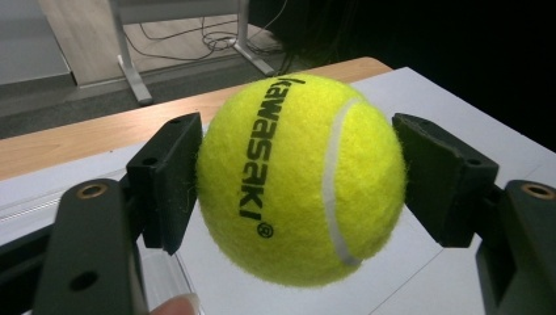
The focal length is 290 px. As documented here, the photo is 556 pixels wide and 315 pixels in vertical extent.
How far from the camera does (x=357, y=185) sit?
0.078 metres

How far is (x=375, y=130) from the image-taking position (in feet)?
0.280

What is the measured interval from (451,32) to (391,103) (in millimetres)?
924

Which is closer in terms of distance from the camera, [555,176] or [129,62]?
[555,176]

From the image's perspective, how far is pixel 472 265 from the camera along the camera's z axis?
30.0 cm

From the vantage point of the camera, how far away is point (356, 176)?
0.078 m

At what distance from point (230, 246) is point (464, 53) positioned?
1.377 metres

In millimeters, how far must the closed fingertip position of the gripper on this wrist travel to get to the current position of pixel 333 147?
32

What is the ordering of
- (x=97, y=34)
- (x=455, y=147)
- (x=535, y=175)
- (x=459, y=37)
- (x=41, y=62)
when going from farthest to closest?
(x=97, y=34) → (x=41, y=62) → (x=459, y=37) → (x=535, y=175) → (x=455, y=147)

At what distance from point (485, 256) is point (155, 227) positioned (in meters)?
0.091

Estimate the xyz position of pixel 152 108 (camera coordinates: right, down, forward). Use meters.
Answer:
(-0.196, -0.077, 0.443)

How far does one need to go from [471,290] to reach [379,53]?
1430mm

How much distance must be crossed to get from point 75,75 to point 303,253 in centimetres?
196.4

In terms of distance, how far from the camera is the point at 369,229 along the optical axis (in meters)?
0.082

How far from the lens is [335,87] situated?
3.58 inches

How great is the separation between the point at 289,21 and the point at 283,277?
197.3 centimetres

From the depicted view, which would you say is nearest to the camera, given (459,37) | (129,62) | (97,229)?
(97,229)

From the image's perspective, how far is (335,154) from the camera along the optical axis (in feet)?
0.253

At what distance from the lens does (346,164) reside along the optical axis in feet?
0.254

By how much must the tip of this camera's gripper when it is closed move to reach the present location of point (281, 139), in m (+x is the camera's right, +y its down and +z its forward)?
(-0.004, 0.000, -0.030)

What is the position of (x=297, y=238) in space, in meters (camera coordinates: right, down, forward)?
(0.005, 0.022, 0.079)

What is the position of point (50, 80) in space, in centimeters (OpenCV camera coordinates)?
(-116.3, -39.3, 144.2)

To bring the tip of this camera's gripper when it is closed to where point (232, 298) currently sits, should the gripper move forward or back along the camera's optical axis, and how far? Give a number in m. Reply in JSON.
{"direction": "forward", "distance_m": 0.132}

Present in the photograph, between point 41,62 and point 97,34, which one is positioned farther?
point 97,34

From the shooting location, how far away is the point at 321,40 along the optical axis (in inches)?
68.55

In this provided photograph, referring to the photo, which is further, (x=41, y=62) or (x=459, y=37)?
(x=41, y=62)

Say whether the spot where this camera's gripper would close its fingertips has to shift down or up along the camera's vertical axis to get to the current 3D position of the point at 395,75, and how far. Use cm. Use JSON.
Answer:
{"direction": "up", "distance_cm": 16.6}
